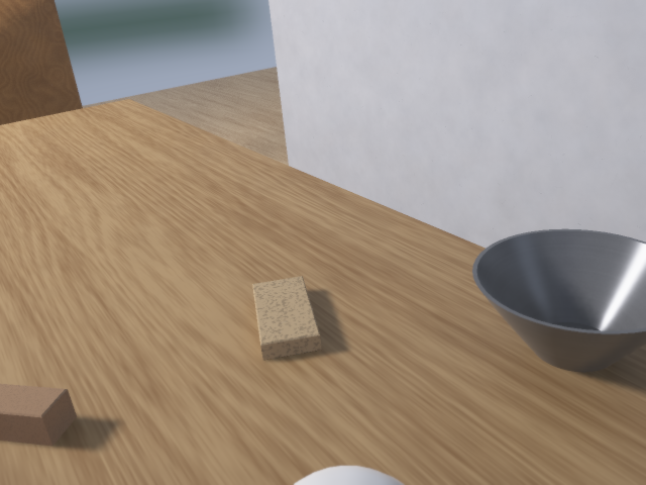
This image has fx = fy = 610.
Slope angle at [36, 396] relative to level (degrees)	0°
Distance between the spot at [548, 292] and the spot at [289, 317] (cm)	16.3 cm
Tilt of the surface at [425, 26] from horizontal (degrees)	90°
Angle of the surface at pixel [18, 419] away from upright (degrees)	2°
